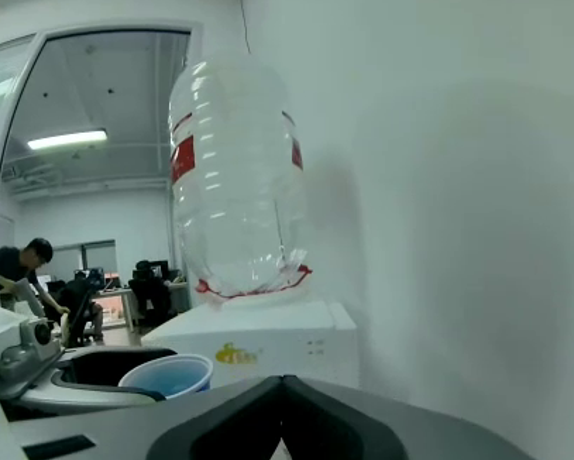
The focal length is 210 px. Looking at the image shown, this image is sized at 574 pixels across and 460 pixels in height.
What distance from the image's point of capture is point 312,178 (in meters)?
0.571

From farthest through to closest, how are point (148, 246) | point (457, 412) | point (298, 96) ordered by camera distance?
point (148, 246), point (298, 96), point (457, 412)

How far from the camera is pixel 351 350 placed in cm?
21.7

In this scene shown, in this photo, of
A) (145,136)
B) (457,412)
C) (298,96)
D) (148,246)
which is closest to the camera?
(457,412)

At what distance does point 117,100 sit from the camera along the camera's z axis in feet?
8.175

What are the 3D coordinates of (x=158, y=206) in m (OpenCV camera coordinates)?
(-2.552, -0.541, 3.941)

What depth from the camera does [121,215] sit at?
357.0 centimetres

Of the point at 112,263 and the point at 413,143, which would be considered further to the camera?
the point at 112,263

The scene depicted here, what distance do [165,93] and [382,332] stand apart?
3578 mm

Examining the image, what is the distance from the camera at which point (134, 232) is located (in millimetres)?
3629

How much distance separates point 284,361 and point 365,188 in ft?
1.157

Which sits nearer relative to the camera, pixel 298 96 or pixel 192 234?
pixel 192 234

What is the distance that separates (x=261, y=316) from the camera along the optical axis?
26.7 centimetres

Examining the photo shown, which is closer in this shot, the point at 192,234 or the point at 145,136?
the point at 192,234

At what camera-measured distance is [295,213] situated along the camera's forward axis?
13.83 inches

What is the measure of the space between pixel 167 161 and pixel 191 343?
4350 mm

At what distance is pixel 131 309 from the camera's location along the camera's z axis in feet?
9.898

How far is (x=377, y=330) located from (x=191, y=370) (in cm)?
36.6

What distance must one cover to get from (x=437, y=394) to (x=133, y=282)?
3.646m

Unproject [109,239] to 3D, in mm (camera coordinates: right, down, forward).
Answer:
(-3384, 40, 3388)

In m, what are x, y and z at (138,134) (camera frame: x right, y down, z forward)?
(-2.499, -1.739, 3.194)

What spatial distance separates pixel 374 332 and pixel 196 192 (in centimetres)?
41.6

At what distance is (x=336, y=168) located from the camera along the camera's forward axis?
0.492 meters
